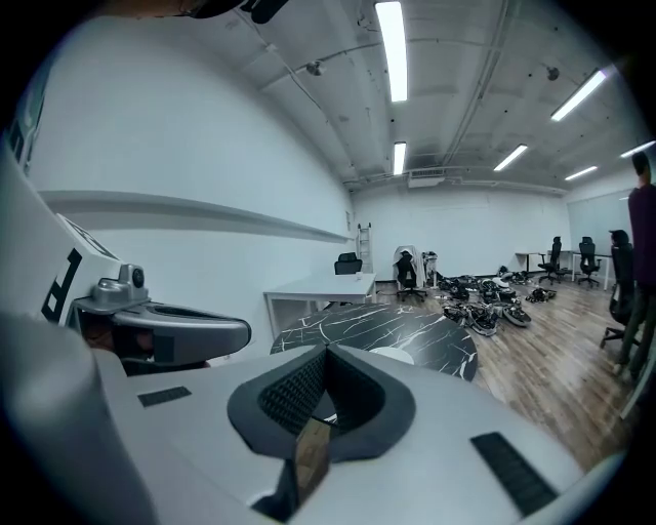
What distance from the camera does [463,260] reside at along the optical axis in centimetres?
347.6

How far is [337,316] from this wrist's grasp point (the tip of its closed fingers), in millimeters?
754

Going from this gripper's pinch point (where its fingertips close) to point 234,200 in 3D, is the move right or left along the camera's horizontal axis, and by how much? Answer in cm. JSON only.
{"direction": "left", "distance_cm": 71.1}

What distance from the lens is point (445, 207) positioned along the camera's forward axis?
3616 millimetres

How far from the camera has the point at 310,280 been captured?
1911 millimetres

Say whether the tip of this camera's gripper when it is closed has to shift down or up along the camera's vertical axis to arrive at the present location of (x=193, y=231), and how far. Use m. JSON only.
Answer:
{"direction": "up", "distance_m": 0.286}

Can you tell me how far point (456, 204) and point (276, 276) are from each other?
4888 millimetres

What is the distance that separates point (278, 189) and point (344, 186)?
3.214 metres

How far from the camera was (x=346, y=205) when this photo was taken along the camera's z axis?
4.180 meters

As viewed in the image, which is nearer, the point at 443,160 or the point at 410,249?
the point at 410,249

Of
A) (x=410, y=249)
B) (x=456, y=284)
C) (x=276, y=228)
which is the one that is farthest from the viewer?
(x=456, y=284)

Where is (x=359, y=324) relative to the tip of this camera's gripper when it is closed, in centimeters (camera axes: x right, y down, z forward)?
(14.7, 23.1, 59.7)

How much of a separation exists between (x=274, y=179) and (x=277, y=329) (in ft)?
5.120

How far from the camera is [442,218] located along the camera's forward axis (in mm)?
3683

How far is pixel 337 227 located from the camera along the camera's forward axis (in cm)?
327.6

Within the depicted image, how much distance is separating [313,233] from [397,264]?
167.6 cm

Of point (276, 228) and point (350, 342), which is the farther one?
point (276, 228)

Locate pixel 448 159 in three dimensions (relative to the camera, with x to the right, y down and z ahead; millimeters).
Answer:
(2974, -2655, 2857)

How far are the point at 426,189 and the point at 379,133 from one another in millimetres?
2389

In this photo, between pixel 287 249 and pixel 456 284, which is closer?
pixel 287 249

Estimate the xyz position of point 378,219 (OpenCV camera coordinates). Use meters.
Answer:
(1.479, -1.369, 4.465)

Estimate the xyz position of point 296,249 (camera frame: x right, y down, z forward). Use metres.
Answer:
(-0.447, -0.208, 2.047)

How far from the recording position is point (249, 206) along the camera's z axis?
3.764ft

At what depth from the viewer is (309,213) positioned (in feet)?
6.942

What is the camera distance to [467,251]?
341.0 centimetres

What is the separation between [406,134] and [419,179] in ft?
4.540

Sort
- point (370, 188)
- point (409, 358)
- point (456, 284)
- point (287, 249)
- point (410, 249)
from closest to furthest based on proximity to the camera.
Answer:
point (409, 358)
point (287, 249)
point (410, 249)
point (456, 284)
point (370, 188)
